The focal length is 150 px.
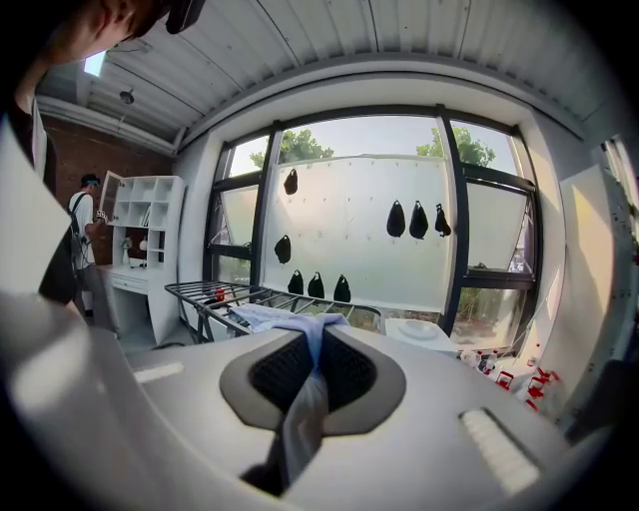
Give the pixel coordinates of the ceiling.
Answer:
(329, 40)

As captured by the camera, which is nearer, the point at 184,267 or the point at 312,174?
the point at 312,174

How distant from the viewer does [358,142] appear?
3.716 feet

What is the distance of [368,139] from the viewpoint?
3.617 feet

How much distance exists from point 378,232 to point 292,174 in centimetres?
96.4

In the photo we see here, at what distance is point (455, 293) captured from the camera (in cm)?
80.6

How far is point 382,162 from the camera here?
1.07m

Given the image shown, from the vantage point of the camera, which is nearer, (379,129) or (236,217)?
(379,129)

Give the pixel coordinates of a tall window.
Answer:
(339, 190)

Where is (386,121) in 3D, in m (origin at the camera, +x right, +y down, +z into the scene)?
(0.598, -1.164, 1.042)

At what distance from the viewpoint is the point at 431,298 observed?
0.95 m

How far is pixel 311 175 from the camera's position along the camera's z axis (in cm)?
127.8

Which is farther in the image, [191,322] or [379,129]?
[191,322]

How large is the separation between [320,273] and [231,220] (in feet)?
4.31

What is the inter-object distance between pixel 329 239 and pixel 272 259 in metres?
0.61

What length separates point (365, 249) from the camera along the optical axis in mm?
1122

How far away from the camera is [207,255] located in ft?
5.48

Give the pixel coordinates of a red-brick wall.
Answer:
[85,160]

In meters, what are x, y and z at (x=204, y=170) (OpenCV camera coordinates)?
(-1.453, -1.001, 1.469)

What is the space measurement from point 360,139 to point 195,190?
1901 mm
